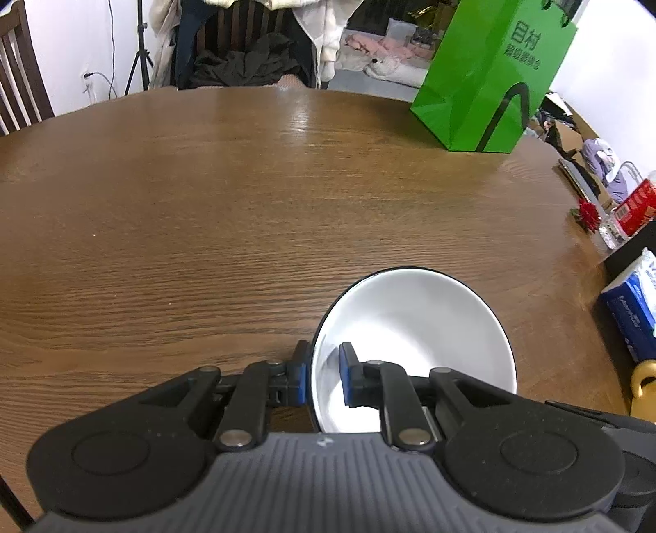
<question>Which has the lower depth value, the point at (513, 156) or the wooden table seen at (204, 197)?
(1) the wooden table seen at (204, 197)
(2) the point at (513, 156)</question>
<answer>1</answer>
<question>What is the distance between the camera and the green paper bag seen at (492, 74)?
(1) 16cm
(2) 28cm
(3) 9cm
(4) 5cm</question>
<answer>2</answer>
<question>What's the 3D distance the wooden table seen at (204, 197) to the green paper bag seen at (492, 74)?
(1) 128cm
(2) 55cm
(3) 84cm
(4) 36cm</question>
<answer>4</answer>
